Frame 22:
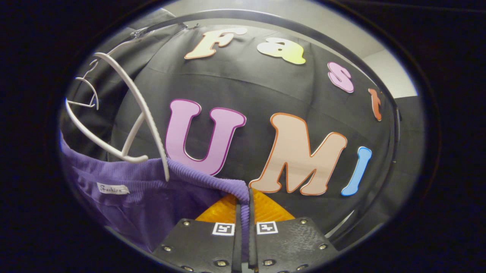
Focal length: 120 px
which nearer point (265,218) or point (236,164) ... Point (265,218).
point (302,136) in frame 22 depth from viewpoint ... 35.7 centimeters.
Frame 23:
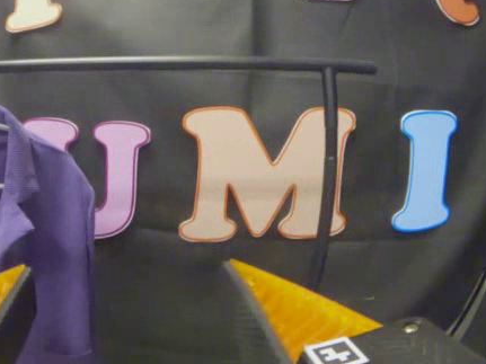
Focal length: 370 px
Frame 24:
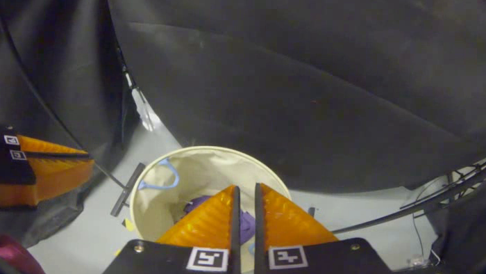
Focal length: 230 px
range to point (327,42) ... 38.2 centimeters.
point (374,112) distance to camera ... 46.2 centimeters.
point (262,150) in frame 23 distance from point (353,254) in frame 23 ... 33.2 centimeters.
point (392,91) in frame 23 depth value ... 73.4 centimeters.
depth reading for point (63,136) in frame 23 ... 69.8 centimeters.
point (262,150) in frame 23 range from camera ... 70.8 centimeters.
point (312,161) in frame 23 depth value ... 72.2 centimeters.
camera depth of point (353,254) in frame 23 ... 76.1 centimeters.
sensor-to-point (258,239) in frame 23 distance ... 74.0 centimeters.
